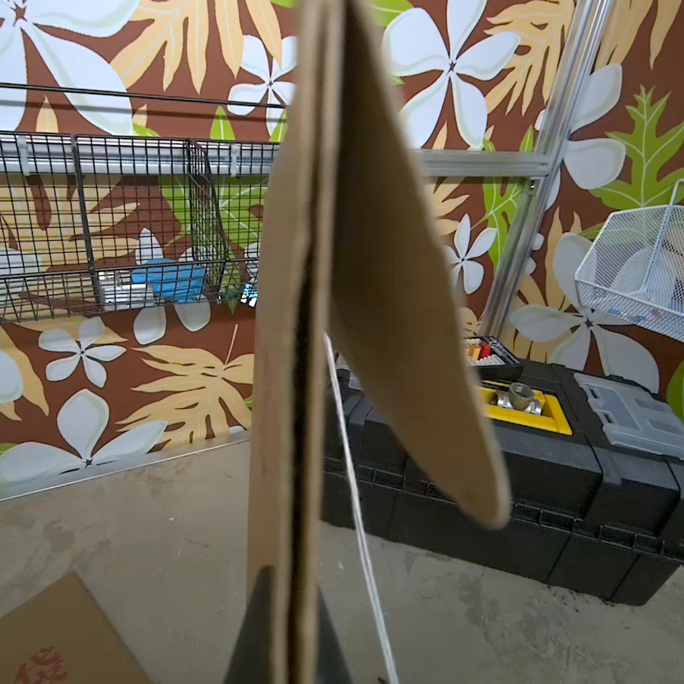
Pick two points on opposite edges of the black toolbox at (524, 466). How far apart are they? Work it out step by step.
True span ~ 24.2 cm
Edge pixels: (497, 568), (552, 365)
Apparent span = sqrt((552 - 497)**2 + (568 - 365)**2) = 210 px
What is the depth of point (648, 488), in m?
0.440
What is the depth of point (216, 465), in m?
0.644
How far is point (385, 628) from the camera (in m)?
0.473
